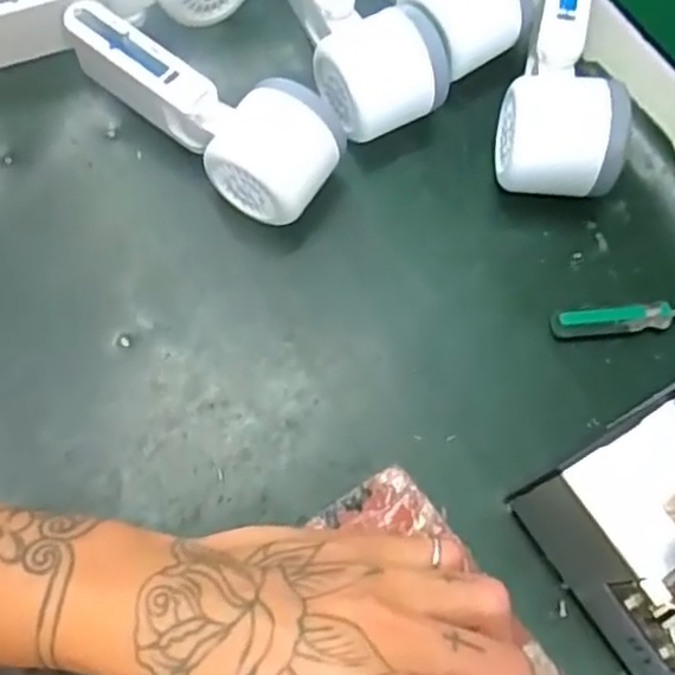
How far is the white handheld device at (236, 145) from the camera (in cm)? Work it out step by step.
Endpoints: (70, 4), (302, 215)
Real size ≈ 16.7 cm
Size in the image = sqrt((302 - 70)^2 + (215 - 4)^2) = 314 px
Focal length ≈ 780 px
Depth = focal length * real size / size in the image = 780 * 16.7 / 314 = 41.5 cm
